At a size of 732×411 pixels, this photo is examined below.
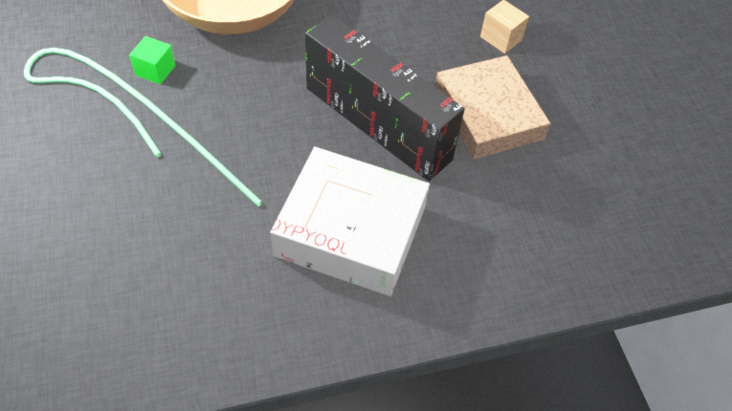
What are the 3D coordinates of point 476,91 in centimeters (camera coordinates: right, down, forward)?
(11.9, -12.4, 81.7)

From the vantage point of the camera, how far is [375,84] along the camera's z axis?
0.740 meters

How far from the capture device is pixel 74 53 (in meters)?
0.850

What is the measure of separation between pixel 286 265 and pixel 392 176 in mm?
132

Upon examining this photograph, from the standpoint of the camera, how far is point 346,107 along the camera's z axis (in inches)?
31.77

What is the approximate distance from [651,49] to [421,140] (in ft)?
1.168

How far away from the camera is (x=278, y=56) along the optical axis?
870 millimetres

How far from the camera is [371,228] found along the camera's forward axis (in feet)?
2.282

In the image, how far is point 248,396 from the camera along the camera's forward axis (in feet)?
2.136

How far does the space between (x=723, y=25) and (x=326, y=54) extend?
1.711ft

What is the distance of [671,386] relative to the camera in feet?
4.548

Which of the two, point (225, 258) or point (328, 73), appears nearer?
point (225, 258)

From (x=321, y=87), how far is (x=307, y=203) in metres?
0.168

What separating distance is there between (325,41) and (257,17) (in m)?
0.105

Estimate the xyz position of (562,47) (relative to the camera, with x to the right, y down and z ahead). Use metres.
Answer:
(0.235, -0.190, 0.901)

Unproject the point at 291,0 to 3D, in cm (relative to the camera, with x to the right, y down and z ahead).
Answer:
(-8.4, -23.0, 85.1)

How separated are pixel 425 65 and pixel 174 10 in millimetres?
286

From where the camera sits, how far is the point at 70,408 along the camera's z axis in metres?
0.639

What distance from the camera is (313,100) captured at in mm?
836
